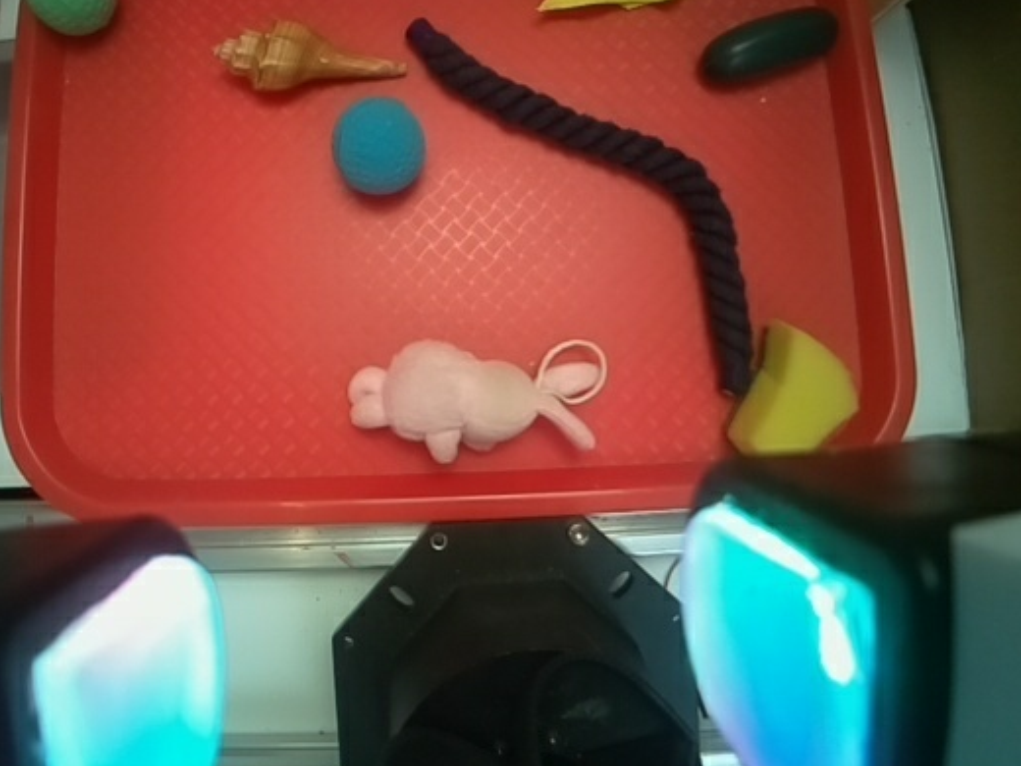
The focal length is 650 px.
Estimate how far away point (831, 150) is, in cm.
30.4
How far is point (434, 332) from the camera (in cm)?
29.5
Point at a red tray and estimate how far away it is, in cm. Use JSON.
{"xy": [158, 358], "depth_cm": 29.1}
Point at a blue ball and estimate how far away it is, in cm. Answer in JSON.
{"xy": [377, 146], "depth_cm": 27.6}
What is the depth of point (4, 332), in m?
0.274
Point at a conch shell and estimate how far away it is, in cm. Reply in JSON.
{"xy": [305, 57], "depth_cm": 28.5}
